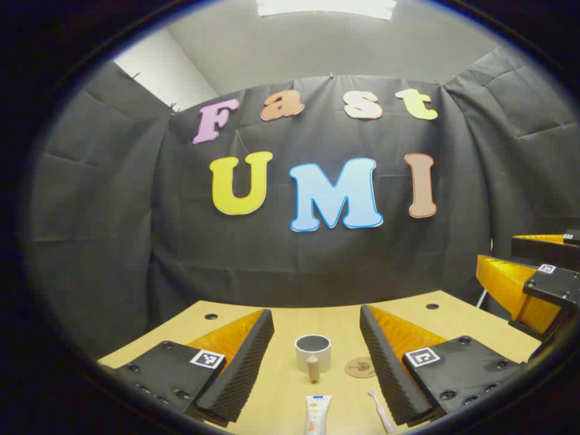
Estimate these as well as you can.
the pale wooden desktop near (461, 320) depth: 38.4cm
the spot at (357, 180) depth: 79.8cm
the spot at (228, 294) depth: 83.9cm
